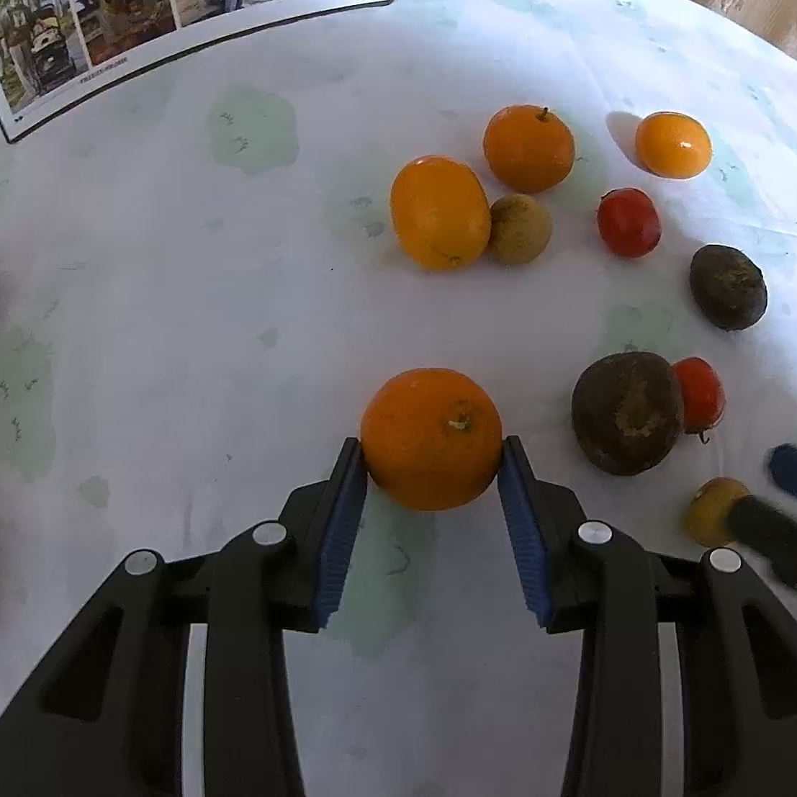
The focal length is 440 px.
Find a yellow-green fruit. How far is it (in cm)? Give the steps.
Position in the image: (522, 223)
Opposite edges: (517, 264), (523, 194)
Span in the image = sqrt((523 - 517)**2 + (264 - 194)**2) = 70 px
True span ~ 2.6 cm
Distance from the camera = focal length * true span / span in the image = 440 * 2.6 / 70 = 16.3 cm
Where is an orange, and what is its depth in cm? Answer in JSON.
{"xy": [430, 428], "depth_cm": 10.4}
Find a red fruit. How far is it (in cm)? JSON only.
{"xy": [626, 217], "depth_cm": 16.3}
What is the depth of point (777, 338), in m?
0.174
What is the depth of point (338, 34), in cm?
22.5
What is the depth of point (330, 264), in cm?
16.2
